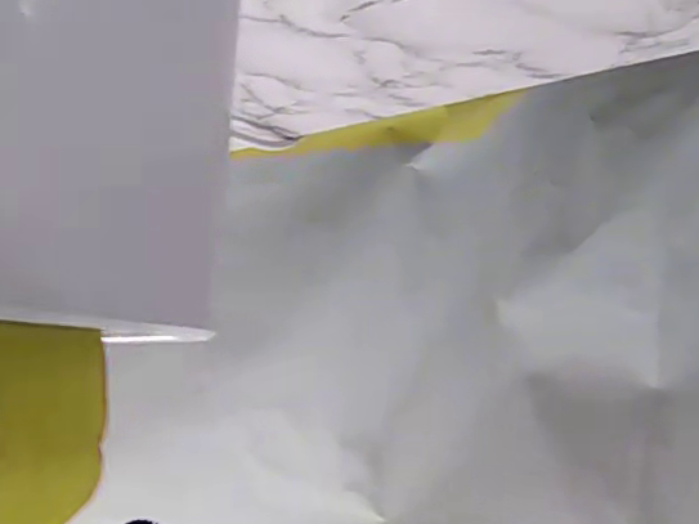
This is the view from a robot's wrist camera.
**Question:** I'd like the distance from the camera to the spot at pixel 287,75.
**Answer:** Approx. 44.2 cm

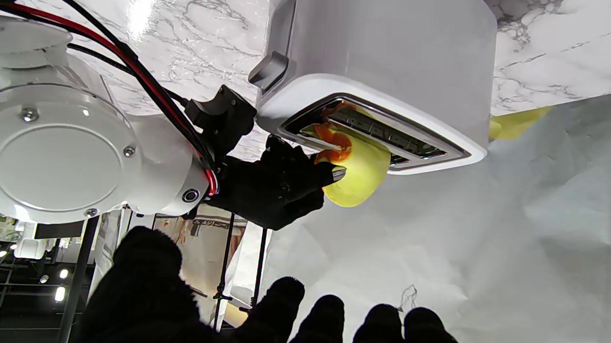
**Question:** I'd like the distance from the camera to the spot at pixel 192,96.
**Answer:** Approx. 62.6 cm

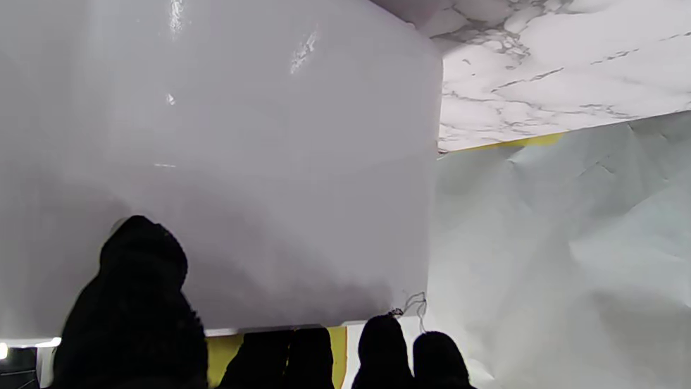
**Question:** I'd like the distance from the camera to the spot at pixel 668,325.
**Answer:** Approx. 57.4 cm

